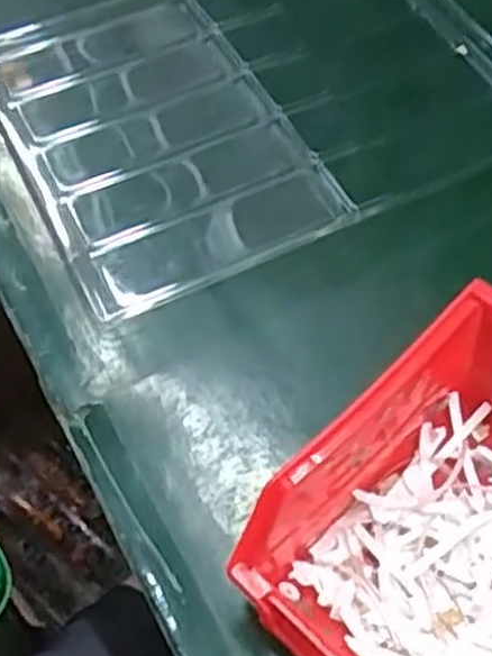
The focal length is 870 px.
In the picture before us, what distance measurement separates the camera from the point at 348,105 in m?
0.50

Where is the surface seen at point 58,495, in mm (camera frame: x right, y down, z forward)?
(-210, 189, 979)

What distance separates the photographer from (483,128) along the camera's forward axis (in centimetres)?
48.3

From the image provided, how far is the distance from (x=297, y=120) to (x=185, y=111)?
0.06 m

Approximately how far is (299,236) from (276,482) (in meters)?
0.18

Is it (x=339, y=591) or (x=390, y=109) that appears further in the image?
(x=390, y=109)

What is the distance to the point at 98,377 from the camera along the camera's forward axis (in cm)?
39.6

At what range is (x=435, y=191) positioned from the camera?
1.500 feet

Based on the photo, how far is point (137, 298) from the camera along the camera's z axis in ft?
1.38

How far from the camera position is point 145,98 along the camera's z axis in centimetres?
50.4

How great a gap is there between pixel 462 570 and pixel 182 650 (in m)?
0.11

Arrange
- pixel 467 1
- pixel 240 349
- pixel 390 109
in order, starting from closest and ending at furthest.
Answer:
1. pixel 240 349
2. pixel 390 109
3. pixel 467 1

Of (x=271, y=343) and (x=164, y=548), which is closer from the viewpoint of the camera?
(x=164, y=548)

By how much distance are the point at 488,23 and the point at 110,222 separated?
10.92 inches

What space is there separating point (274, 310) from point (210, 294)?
3.3 centimetres

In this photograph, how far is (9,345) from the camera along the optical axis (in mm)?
961

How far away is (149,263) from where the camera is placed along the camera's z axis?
430mm

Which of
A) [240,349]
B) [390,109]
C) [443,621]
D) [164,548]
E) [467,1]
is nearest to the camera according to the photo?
[443,621]

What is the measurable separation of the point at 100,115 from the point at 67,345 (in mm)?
161

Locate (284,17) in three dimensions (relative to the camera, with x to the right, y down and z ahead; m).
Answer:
(0.025, -0.197, 0.554)

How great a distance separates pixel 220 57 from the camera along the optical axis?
0.53 m

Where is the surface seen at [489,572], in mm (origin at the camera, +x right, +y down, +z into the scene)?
(94, 94, 332)

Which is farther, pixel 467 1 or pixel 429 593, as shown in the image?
pixel 467 1
